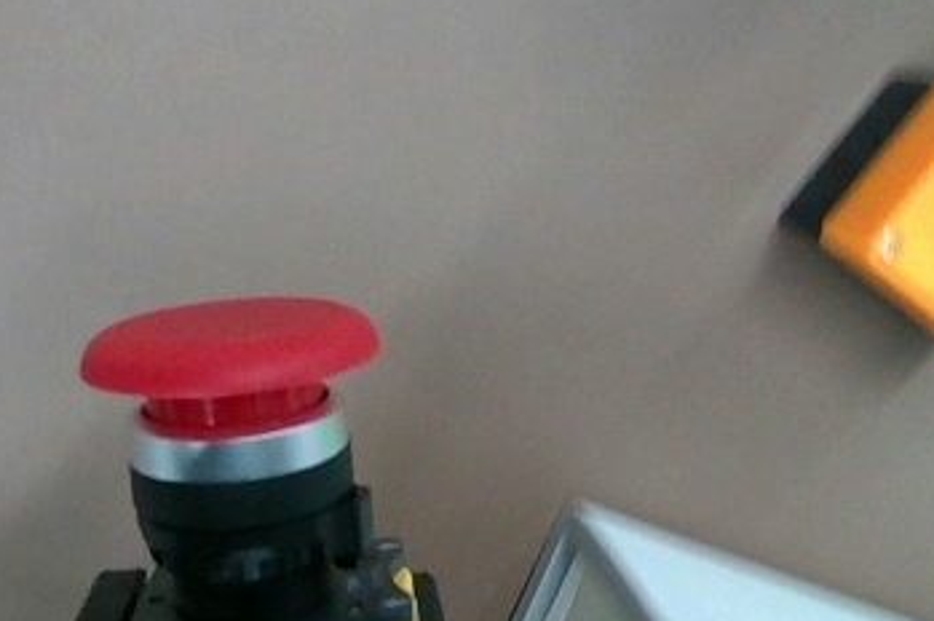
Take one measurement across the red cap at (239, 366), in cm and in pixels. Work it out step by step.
True span ≈ 3.9 cm
Edge pixels: (93, 385), (375, 350)
Span in pixels = √((375 - 93)² + (385 - 350)²) = 284 px
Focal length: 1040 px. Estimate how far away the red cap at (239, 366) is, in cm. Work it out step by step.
Depth = focal length · true span / span in pixels = 1040 · 3.9 / 284 = 14.3 cm
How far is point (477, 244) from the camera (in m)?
0.40
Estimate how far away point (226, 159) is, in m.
0.39
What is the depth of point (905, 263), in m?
0.34
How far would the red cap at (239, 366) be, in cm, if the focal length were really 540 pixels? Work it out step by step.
Depth = focal length · true span / span in pixels = 540 · 3.9 / 284 = 7.4 cm
